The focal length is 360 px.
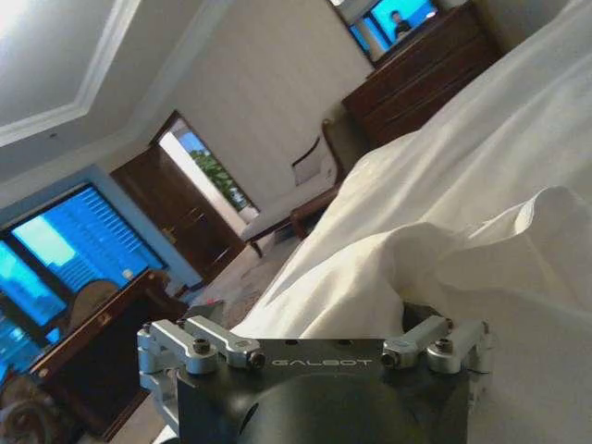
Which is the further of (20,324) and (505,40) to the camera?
(20,324)

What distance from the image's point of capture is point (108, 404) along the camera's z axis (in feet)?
9.216

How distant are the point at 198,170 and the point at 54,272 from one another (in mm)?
2326

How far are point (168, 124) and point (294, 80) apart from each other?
1.992 meters

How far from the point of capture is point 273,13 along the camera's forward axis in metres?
3.342

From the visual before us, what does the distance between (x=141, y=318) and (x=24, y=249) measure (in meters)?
2.490

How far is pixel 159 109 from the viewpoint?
15.317ft

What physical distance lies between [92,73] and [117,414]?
10.005ft

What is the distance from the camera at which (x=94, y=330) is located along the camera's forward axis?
2852mm

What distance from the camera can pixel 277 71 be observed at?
363.9 centimetres

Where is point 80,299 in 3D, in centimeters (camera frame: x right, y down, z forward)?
(-240.6, 85.0, 409.5)

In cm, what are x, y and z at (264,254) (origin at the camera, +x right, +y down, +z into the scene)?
(-32.9, 35.5, 427.7)

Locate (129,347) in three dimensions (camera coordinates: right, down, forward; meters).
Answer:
(-1.395, 1.051, 3.080)

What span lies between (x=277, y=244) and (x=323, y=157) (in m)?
1.233

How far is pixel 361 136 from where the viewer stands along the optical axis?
329.3cm

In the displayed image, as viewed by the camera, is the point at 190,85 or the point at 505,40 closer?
the point at 505,40

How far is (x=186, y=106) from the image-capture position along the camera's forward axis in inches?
174.78

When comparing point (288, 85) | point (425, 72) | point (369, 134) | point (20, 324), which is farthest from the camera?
point (20, 324)

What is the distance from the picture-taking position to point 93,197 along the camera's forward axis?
518.6 centimetres

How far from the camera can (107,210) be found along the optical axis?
524.7 centimetres

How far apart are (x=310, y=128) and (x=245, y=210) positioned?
235.3 cm

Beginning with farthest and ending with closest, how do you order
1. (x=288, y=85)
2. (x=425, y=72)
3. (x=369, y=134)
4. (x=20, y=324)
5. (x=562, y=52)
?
(x=20, y=324), (x=288, y=85), (x=369, y=134), (x=425, y=72), (x=562, y=52)

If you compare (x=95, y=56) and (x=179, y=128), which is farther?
(x=179, y=128)
